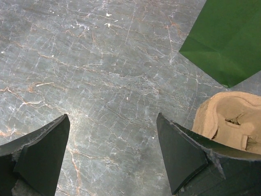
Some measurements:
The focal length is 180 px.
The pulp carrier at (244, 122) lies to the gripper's right.
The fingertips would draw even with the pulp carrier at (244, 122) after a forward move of 0.050 meters.
